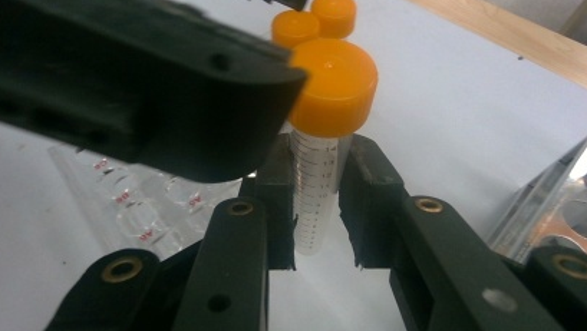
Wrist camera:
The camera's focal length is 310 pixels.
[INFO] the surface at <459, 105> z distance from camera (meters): 0.266
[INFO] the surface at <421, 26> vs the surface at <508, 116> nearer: surface at <508, 116>
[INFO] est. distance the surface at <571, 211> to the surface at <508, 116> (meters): 0.149
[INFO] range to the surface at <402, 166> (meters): 0.235
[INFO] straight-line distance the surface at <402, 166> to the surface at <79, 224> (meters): 0.232
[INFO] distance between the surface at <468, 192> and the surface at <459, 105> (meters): 0.086
